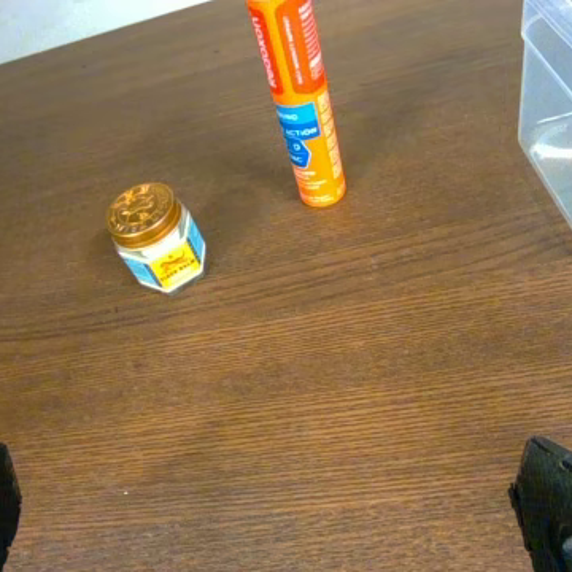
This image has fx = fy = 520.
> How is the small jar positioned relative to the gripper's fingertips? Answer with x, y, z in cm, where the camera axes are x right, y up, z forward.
-6.0, 6.5, 16.6
